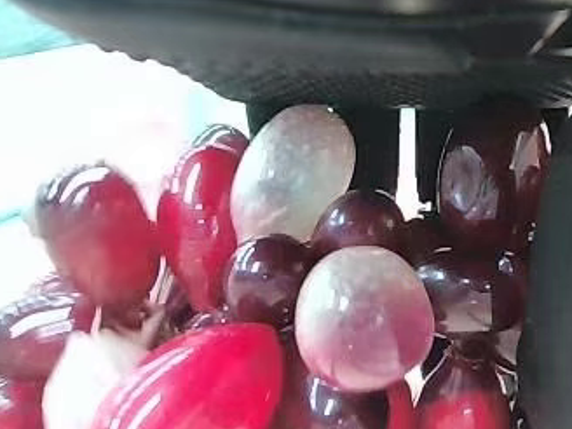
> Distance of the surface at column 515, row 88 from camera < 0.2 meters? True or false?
True.
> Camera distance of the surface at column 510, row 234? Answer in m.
The depth is 0.077 meters.
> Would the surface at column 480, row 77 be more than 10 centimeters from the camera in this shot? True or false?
False.
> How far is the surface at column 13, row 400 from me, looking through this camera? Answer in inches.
The camera is 3.5 inches from the surface at column 13, row 400.
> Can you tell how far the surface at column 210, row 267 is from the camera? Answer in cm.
About 8.7 centimeters from the camera.
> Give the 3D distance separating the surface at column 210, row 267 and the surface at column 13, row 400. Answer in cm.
3.6 centimeters or so.
